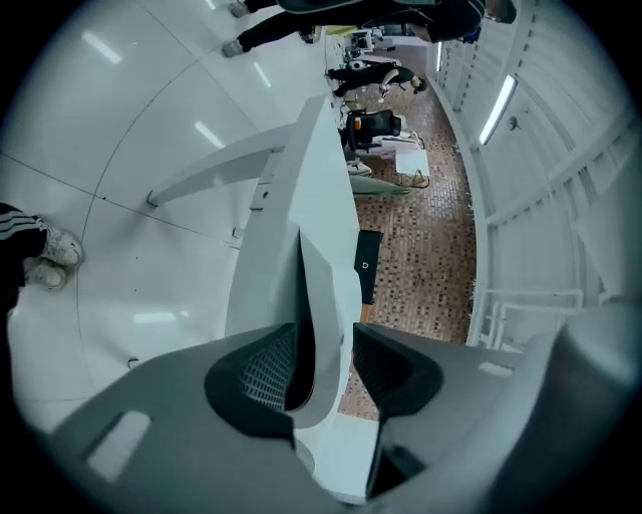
Does the spot at (x=385, y=285) lie beyond 0.87 m of the camera?
Answer:
yes
Not the pixel distance, the real one: how far is the spot at (x=404, y=264) from the spot at (x=450, y=172) (metres)?
Answer:
1.92
What depth does the camera see the spot at (x=452, y=310) at (metres)?
Answer:
1.69
How far from the spot at (x=380, y=138) is the spot at (x=452, y=310) (metres)?
Answer:
2.69
What's the camera depth reading for the spot at (x=404, y=264) (metres)?
Answer:
2.02
What distance separates the spot at (x=449, y=155) from the spot at (x=404, y=274) (metres)?
Answer:
2.46
